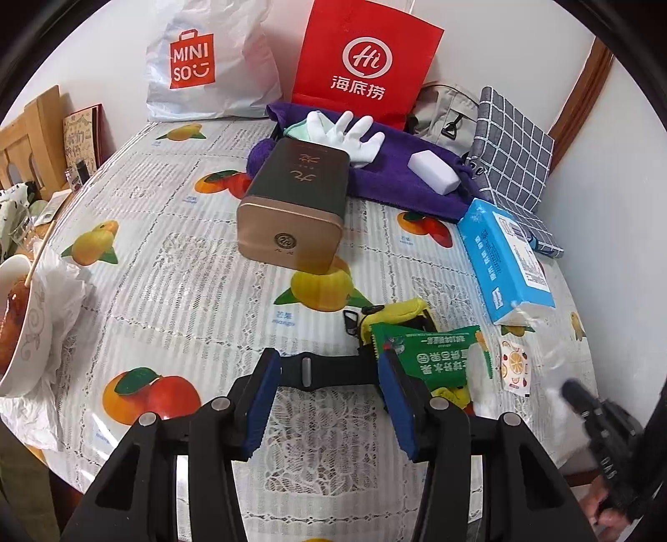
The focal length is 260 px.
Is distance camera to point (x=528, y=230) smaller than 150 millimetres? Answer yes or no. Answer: no
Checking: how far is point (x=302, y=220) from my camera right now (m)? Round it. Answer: Approximately 0.18 metres.
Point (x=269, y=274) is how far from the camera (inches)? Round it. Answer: Close to 8 inches.
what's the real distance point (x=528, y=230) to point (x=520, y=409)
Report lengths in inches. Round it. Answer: Somewhere around 13 inches.
